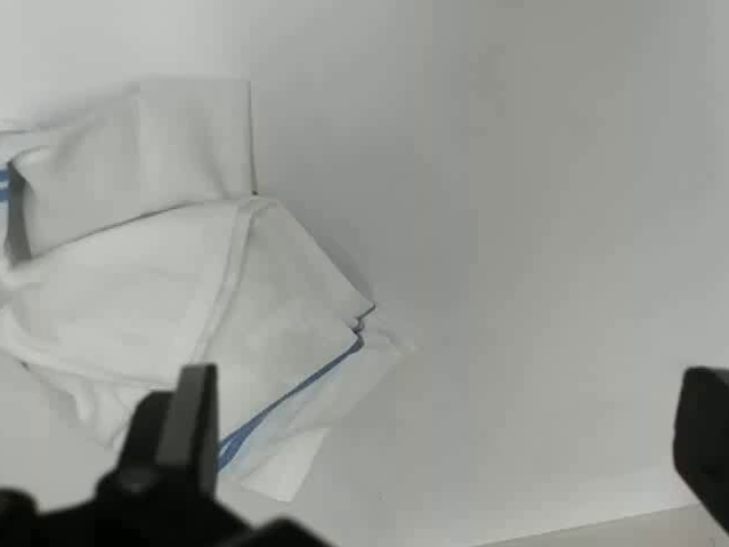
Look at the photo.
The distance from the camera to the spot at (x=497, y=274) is 0.472 metres.
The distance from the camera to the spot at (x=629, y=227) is 0.460 metres.
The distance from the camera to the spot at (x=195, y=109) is 0.411 metres.
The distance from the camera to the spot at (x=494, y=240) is 0.461 metres.
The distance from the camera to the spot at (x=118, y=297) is 0.428 metres.
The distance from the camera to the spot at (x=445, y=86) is 0.418 metres.
